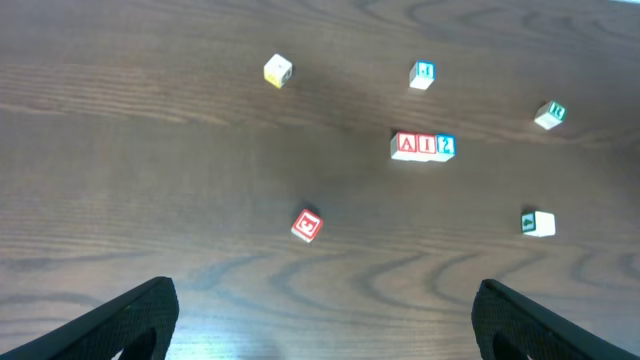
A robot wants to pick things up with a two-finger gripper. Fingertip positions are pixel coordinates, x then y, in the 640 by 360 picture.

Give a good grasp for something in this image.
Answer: [[402, 72], [431, 91]]

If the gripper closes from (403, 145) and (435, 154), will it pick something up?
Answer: No

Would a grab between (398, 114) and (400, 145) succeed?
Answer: No

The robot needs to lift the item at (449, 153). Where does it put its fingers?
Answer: [[420, 129], [421, 172]]

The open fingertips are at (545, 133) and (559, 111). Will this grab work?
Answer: Yes

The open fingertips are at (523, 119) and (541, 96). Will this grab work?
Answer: No

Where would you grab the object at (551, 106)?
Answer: [[532, 108], [559, 125]]

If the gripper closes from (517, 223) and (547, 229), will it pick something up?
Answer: Yes

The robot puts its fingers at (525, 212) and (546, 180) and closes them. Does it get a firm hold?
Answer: No

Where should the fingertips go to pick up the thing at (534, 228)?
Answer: [[531, 203], [531, 248]]

